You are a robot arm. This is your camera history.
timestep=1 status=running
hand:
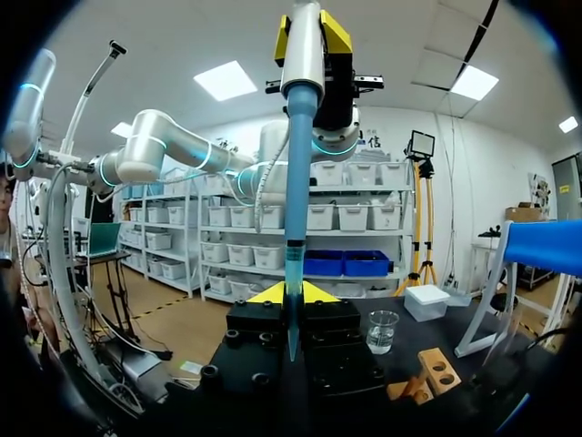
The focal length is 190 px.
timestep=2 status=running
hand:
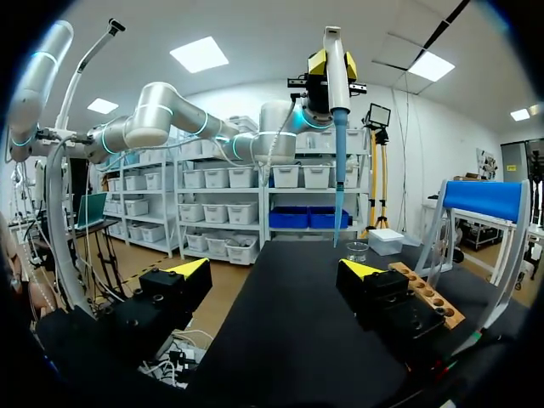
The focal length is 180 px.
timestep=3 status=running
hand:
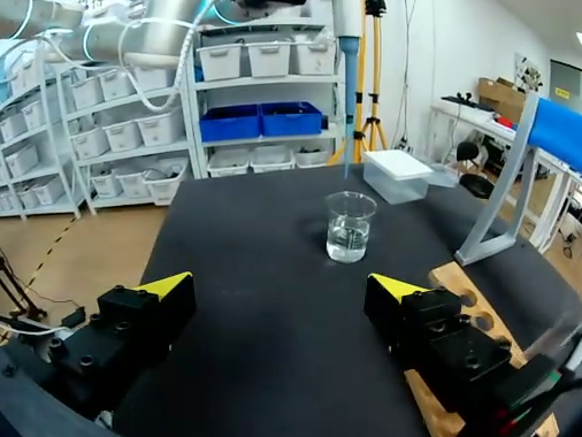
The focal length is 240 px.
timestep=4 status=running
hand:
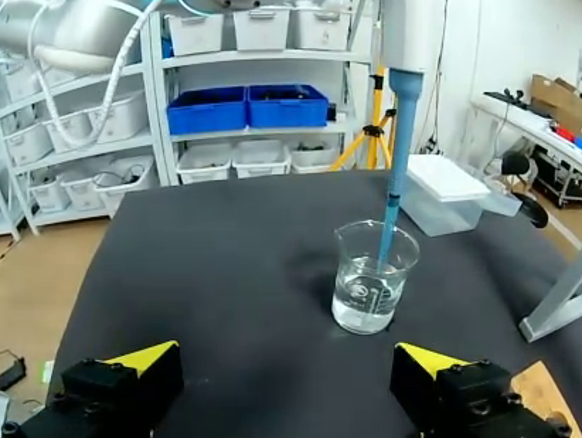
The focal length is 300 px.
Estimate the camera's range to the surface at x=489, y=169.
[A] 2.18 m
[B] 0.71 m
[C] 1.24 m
[A] 2.18 m
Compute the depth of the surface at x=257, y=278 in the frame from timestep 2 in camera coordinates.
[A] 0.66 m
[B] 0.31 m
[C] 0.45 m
[C] 0.45 m
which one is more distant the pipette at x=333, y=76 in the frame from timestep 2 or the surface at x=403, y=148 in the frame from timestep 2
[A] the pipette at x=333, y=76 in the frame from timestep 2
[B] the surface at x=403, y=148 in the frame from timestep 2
[B] the surface at x=403, y=148 in the frame from timestep 2
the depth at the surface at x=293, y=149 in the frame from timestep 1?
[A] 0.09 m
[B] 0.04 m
[A] 0.09 m
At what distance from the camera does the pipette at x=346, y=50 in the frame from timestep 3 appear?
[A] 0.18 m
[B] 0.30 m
[A] 0.18 m
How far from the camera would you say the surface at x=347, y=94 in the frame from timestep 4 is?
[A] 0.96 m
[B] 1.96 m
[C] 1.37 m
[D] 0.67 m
[B] 1.96 m
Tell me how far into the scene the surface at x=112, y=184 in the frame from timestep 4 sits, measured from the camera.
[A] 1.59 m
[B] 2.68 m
[A] 1.59 m
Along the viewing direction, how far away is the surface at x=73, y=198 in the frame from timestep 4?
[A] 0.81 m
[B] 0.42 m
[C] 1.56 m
[C] 1.56 m
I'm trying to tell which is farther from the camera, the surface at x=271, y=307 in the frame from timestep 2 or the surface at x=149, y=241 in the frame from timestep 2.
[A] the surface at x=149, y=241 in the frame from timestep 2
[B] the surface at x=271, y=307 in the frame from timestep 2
[A] the surface at x=149, y=241 in the frame from timestep 2
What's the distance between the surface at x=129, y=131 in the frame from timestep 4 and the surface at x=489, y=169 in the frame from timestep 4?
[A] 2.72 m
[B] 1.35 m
[A] 2.72 m
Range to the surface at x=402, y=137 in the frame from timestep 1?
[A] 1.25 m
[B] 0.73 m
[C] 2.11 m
[C] 2.11 m
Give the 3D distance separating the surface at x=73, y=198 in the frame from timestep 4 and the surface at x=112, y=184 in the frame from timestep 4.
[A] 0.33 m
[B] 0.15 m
[A] 0.33 m
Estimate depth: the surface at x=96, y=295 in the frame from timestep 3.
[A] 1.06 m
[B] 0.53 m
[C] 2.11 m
[A] 1.06 m
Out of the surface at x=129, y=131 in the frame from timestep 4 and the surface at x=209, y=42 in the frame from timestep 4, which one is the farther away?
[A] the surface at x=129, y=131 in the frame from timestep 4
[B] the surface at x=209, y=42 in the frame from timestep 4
[A] the surface at x=129, y=131 in the frame from timestep 4
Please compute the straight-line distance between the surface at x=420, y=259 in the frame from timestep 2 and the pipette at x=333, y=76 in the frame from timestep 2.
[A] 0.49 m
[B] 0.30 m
[A] 0.49 m
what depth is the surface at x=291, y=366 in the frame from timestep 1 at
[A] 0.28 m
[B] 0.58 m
[A] 0.28 m
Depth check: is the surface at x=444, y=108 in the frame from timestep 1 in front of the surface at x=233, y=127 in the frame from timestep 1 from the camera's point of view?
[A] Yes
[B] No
[A] Yes
